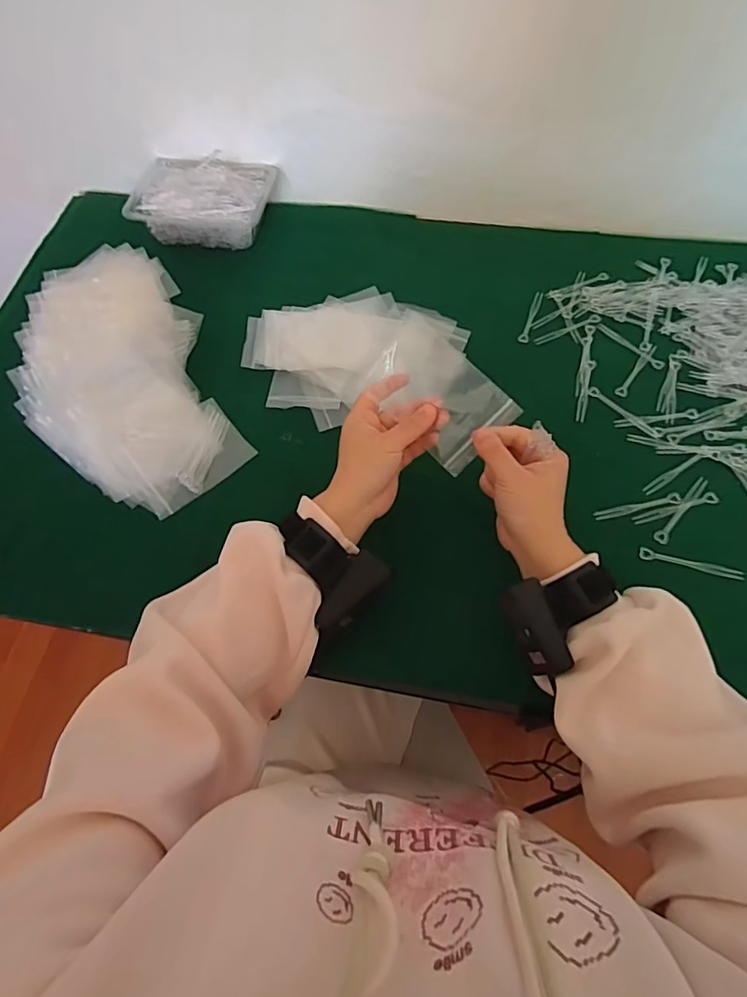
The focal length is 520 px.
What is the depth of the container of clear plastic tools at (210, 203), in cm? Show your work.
Edge pixels: (130, 195), (266, 207)
Actual size ≈ 18.3 cm
Size in the image = sqrt((266 - 130)^2 + (207 - 195)^2) = 137 px
Depth = focal length * actual size / size in the image = 520 * 18.3 / 137 = 69.5 cm
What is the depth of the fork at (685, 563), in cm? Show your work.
Edge pixels: (637, 552), (744, 578)
Actual size ≈ 10.0 cm
Size in the image = sqrt((744 - 637)^2 + (578 - 552)^2) = 110 px
Depth = focal length * actual size / size in the image = 520 * 10.0 / 110 = 47.3 cm
